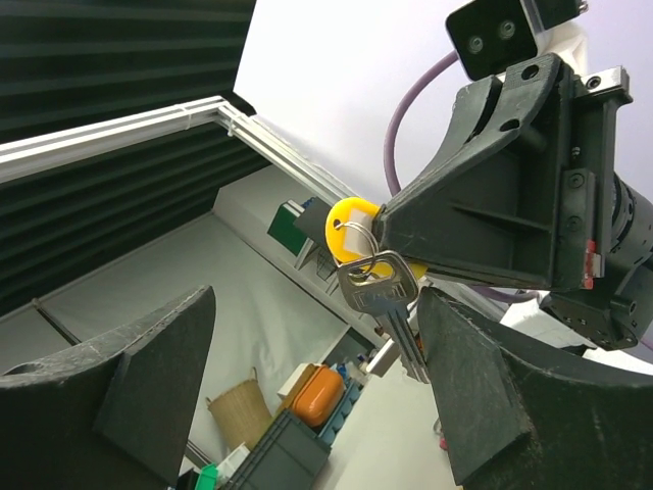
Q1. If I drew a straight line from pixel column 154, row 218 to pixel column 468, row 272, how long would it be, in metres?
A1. 3.43 m.

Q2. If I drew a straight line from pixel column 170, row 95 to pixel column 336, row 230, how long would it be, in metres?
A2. 2.65 m.

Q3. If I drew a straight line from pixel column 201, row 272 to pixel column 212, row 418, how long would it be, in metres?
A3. 1.22 m.

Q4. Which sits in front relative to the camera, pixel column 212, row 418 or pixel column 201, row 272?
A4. Pixel column 212, row 418.

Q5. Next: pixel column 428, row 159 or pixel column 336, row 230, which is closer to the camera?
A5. Pixel column 336, row 230.

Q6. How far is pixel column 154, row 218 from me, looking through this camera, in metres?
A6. 3.26 m.

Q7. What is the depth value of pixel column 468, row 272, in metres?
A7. 0.15 m.

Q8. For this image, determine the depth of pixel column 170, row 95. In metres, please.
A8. 2.44 m.

